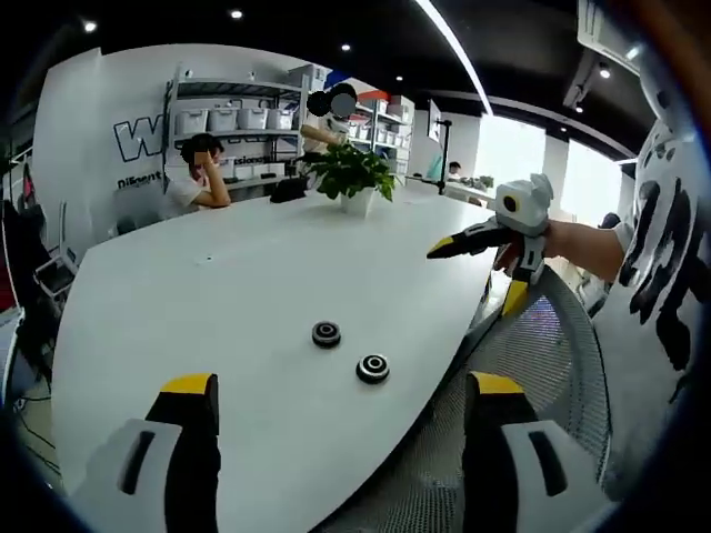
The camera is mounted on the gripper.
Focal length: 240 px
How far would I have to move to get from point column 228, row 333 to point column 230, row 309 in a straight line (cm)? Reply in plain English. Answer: Around 6.6 centimetres.
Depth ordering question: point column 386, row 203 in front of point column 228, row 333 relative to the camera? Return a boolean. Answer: false
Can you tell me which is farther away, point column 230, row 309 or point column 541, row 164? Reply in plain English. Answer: Point column 541, row 164 is deeper.
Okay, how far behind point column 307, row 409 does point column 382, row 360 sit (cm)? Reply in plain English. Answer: 5.6 centimetres behind.
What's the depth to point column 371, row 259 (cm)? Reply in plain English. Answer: The depth is 61.0 centimetres.
